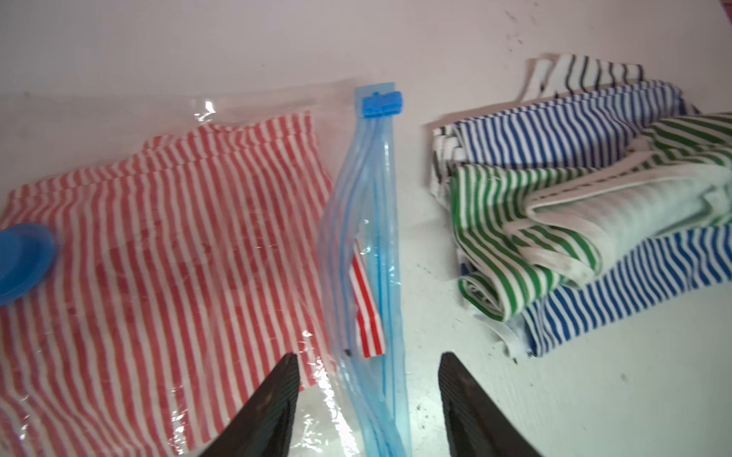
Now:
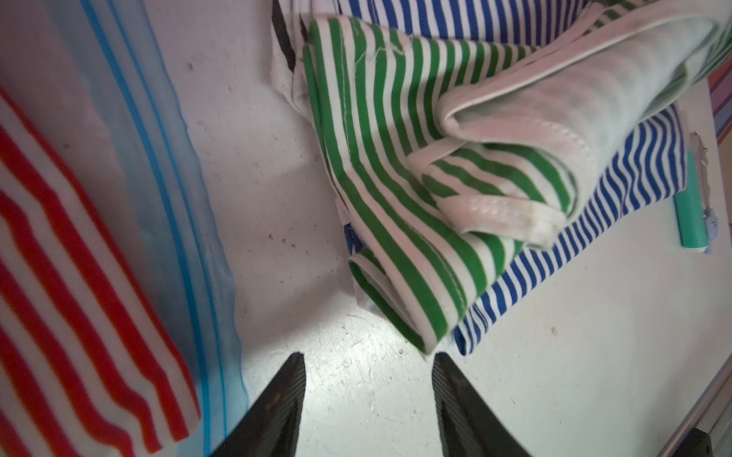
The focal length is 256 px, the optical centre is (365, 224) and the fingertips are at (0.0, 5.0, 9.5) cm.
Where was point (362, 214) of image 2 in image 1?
[474, 250]
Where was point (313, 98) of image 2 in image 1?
[452, 201]
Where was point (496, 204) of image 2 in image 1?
[551, 254]
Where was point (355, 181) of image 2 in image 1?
[470, 238]
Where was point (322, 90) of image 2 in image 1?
[457, 197]
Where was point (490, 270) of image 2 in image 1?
[544, 285]
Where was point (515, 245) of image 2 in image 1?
[559, 276]
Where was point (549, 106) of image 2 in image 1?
[588, 212]
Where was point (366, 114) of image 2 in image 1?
[478, 206]
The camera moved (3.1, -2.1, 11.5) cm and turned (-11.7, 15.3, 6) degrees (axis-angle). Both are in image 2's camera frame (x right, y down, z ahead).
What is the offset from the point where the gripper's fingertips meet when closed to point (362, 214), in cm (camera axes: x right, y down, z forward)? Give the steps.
Match in image 1: (474, 250)
Lens distortion: small
Without the rotation = (474, 250) rotated by (11.7, -15.3, -6) degrees = (399, 190)
Shift in x = 399 - 362 = 37 px
Pixels from centre = 399 - 365 = 34 px
Depth = (focal length × move right - pixels from centre × move ahead) / shift = (256 × 3.1 - 34 × 11.5) / 37 = (793.6 - 391) / 37 = 402.6 / 37 = 10.9 cm
Right of the camera = (x - centre x) × depth / focal length = (362 - 365) × 10.9 / 256 = -0.1 cm
Down from the camera = (y - centre y) × depth / focal length = (214 - 224) × 10.9 / 256 = -0.4 cm
Offset = (right, down, depth) - fingertips = (-0.1, -0.4, 10.9) - (0.0, 5.0, 9.5) = (-0.1, -5.4, 1.4) cm
Would the fingertips close on that exact spot? no
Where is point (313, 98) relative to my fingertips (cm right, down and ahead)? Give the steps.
Match in image 1: (452, 201)
Lens distortion: small
Without the rotation = (452, 201) rotated by (11.7, -15.3, -6) degrees = (377, 143)
Shift in x = 377 - 313 = 64 px
Pixels from centre = 377 - 365 = 12 px
Depth = (focal length × move right - pixels from centre × move ahead) / shift = (256 × 3.1 - 12 × 11.5) / 64 = (793.6 - 138) / 64 = 655.6 / 64 = 10.2 cm
Right of the camera ≈ -2.1 cm
Down from the camera ≈ -4.7 cm
Offset = (right, down, depth) - fingertips = (-2.1, -4.7, 10.2) - (0.0, 5.0, 9.5) = (-2.1, -9.7, 0.7) cm
Would the fingertips close on that exact spot? no
